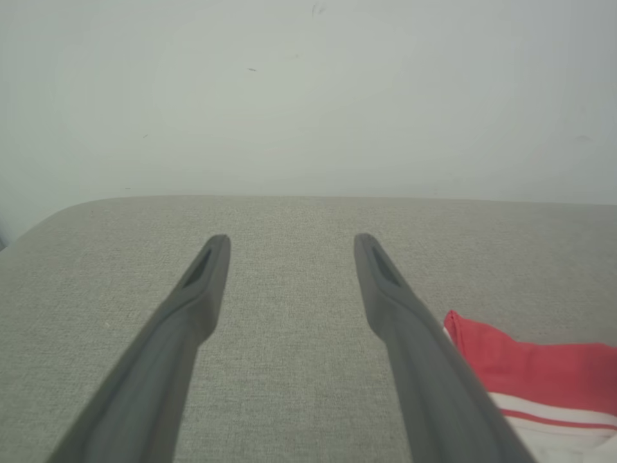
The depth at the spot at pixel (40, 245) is 14 in.
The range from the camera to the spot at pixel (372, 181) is 25 in.
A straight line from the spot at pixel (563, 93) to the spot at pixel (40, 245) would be 34 in long.
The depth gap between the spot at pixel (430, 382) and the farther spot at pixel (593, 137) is 21 in.
